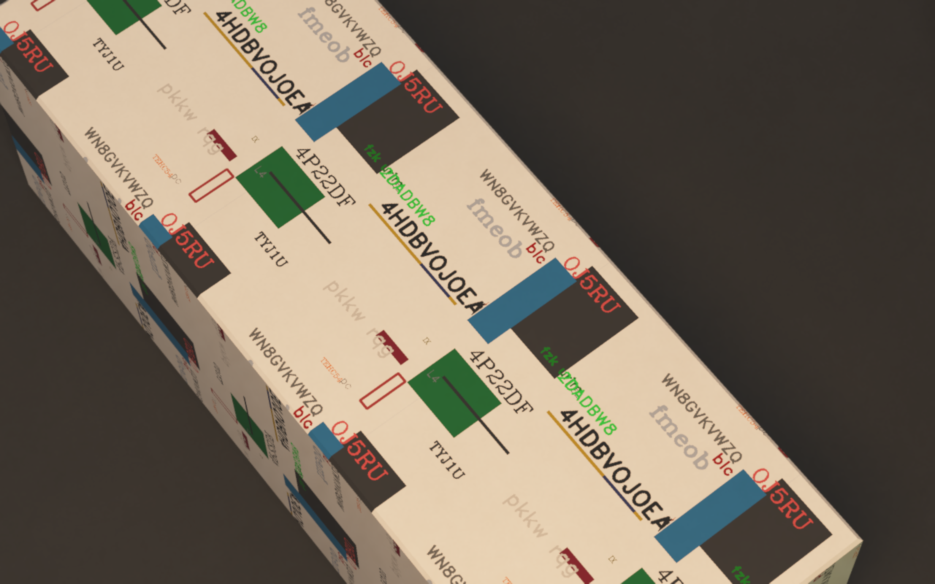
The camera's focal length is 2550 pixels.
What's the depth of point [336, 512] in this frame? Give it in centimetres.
51.8 centimetres
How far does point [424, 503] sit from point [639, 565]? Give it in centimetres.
4.3 centimetres
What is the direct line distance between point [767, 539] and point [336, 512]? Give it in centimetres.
9.0 centimetres
